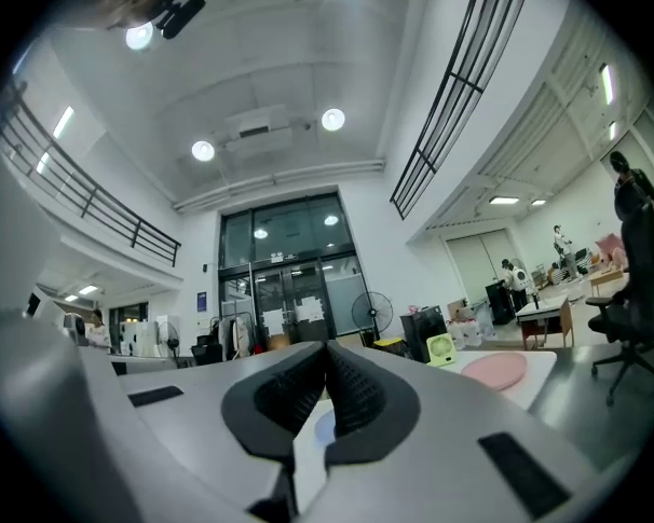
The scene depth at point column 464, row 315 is 10.1 ft.
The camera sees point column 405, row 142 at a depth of 10.7 ft.
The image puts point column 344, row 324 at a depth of 12.3 ft.
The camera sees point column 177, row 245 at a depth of 13.2 ft.
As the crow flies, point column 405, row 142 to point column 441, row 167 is 5.3 ft.
